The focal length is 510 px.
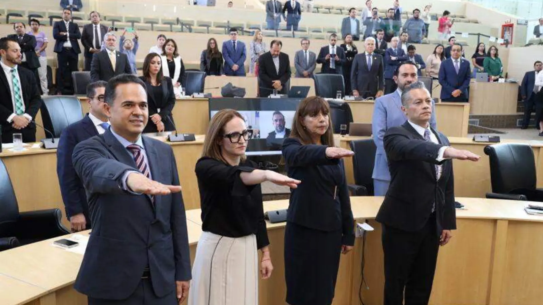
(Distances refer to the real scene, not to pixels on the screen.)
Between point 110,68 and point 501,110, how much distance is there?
7985 mm

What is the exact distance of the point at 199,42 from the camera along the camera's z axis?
11523 millimetres

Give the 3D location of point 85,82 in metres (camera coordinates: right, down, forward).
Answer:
(-2.39, -0.90, 6.54)

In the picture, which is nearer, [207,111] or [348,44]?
[207,111]

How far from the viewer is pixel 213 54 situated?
8719mm

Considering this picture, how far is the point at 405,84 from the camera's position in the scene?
3.40 m

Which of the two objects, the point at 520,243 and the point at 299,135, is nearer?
the point at 299,135

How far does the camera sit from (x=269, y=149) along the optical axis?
18.2ft

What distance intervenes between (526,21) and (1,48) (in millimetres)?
12911

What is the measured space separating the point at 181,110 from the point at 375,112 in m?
3.20

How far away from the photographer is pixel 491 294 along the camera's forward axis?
3.13 m

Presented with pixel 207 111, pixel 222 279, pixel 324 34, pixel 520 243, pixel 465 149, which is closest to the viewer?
pixel 222 279

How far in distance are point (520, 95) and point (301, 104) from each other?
9.74 metres

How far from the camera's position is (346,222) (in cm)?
247

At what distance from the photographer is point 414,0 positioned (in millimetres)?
16922

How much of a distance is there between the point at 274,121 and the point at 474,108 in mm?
6177

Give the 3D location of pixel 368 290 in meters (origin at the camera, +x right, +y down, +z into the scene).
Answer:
(0.60, 0.85, 3.15)

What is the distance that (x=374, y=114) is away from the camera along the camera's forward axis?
3539 mm

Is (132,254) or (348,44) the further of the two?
(348,44)

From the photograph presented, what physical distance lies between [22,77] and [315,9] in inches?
444

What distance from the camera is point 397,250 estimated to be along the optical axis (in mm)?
2586

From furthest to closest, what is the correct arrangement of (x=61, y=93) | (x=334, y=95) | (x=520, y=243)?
(x=61, y=93) > (x=334, y=95) > (x=520, y=243)

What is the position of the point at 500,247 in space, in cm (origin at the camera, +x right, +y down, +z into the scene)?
(139, 58, 309)
